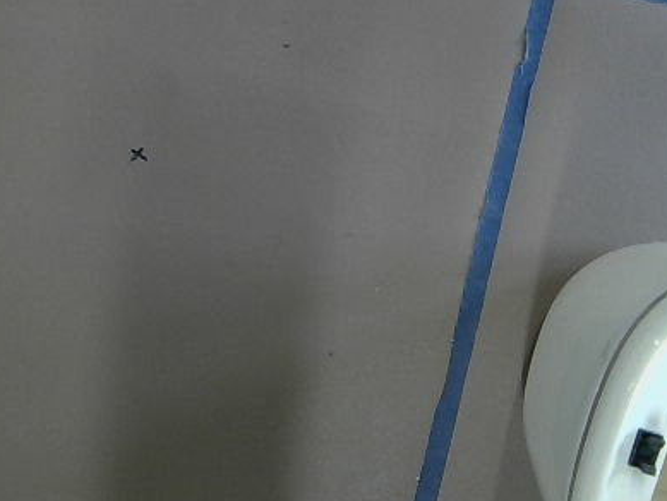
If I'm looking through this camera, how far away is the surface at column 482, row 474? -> 14.8 in.
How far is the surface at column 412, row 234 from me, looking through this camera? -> 14.4 in.
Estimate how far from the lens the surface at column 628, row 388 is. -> 9.2 in.
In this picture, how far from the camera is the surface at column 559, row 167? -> 14.1 in.
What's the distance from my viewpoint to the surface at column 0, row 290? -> 15.1 in.
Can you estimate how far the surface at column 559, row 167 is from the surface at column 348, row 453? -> 6.5 in.
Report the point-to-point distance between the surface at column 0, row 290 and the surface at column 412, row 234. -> 7.7 in.
